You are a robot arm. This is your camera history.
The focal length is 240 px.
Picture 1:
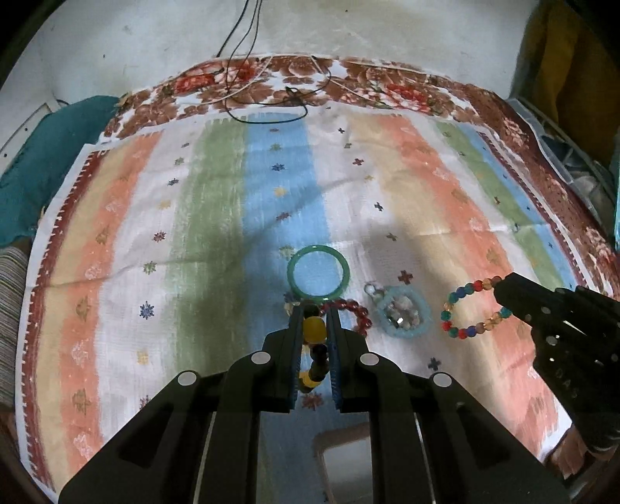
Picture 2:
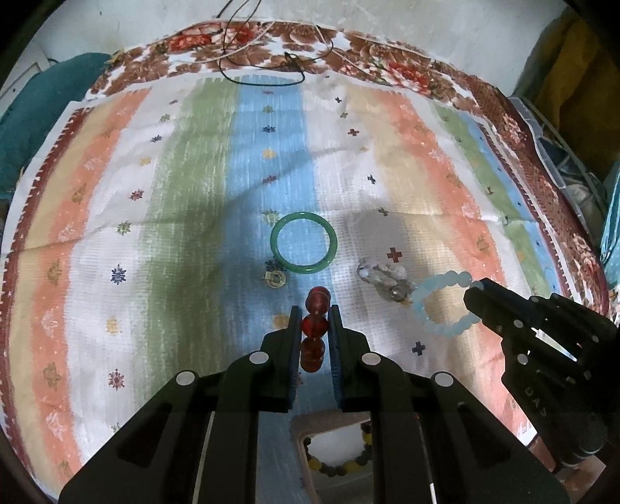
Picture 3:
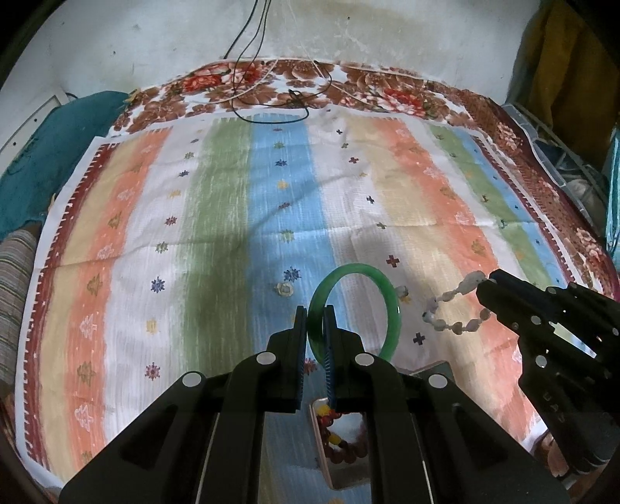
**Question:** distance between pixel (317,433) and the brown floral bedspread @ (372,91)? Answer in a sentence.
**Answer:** From pixel (317,433) to the brown floral bedspread @ (372,91) it is 87.4cm.

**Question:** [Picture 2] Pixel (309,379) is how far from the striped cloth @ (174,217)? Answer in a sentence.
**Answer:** Measured in 3D, the distance from the striped cloth @ (174,217) to pixel (309,379) is 23.4cm.

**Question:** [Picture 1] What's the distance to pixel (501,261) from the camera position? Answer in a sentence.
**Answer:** The z-distance from the camera to pixel (501,261) is 31.9cm.

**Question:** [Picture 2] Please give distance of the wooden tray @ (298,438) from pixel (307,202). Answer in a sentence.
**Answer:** The 3D distance between the wooden tray @ (298,438) and pixel (307,202) comes to 25.0cm.

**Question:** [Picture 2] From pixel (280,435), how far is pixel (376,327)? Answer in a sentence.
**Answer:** Measured in 3D, the distance from pixel (280,435) to pixel (376,327) is 15.0cm.

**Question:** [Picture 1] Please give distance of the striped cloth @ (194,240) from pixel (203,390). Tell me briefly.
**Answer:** Straight-line distance, the striped cloth @ (194,240) to pixel (203,390): 27.5cm.

